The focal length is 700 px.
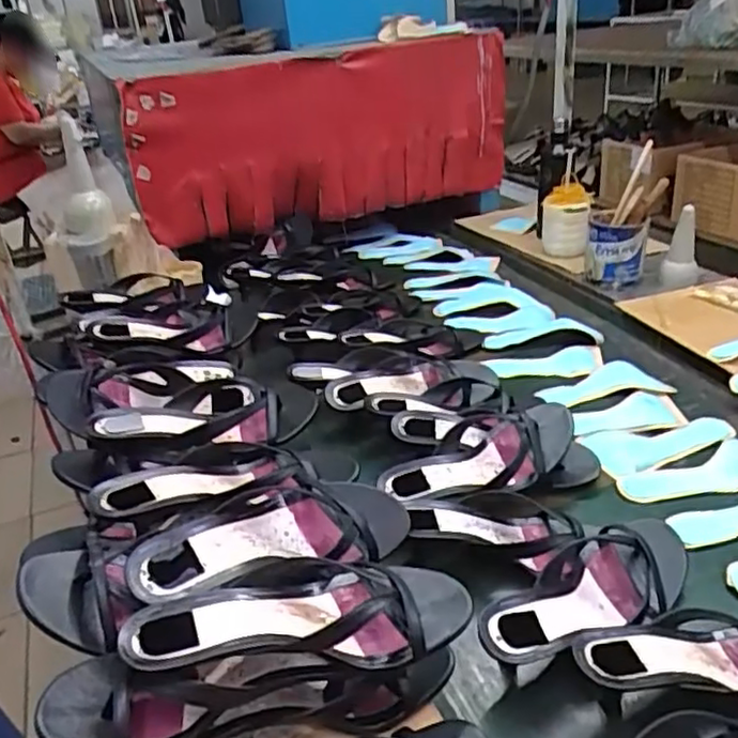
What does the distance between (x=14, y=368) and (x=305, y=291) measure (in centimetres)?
58.2

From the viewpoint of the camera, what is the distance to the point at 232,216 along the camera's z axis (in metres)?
1.484

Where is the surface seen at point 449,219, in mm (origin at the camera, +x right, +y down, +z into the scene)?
(196, -362, 1697)

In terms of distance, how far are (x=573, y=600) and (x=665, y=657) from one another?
8.6cm

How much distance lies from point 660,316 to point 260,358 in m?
0.644

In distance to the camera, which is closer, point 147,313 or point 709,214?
point 147,313

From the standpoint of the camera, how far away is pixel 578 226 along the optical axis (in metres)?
1.417

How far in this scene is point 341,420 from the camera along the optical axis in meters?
0.932

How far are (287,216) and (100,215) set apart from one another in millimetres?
421

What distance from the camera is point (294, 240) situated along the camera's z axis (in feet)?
5.099

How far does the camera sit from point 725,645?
594mm

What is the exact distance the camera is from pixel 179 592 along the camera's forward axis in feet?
1.698

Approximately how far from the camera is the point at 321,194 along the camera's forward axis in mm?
1495

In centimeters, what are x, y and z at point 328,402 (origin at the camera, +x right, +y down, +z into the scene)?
(-5.4, 4.5, 93.5)

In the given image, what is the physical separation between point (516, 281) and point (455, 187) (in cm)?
52.4

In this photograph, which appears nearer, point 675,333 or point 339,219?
point 675,333

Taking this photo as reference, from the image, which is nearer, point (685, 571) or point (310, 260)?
point (685, 571)

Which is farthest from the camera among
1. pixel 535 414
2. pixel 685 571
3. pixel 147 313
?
pixel 147 313

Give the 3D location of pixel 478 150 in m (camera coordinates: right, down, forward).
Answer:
(0.271, -0.540, 1.727)

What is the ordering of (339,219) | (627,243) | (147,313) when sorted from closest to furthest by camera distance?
(147,313) < (627,243) < (339,219)

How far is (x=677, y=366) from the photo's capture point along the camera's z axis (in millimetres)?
1010

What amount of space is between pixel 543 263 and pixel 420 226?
0.368 m

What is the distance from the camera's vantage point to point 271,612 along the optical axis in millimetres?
518
